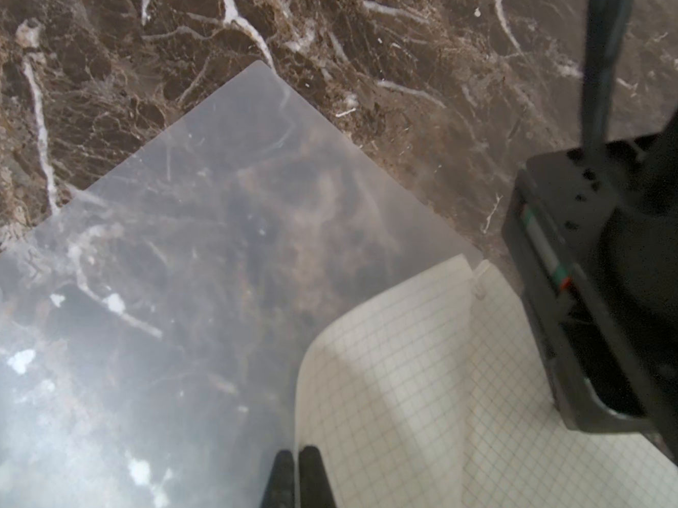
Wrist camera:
From the lens, the point at (443, 220) is about 19 centimeters away.
The range from the camera to the point at (53, 127) is 15 centimeters.
The z-distance from the camera to the point at (562, 109) is 23 centimeters.
Looking at the point at (622, 336) and the point at (230, 471), the one further back is the point at (230, 471).
From where the picture was taken, the point at (24, 171) is about 14 centimeters away.
In this image, the depth of the point at (79, 378) is roughly 12 centimeters.
The direct distance between the point at (443, 220) and the point at (24, 171) works out to 20 centimeters.
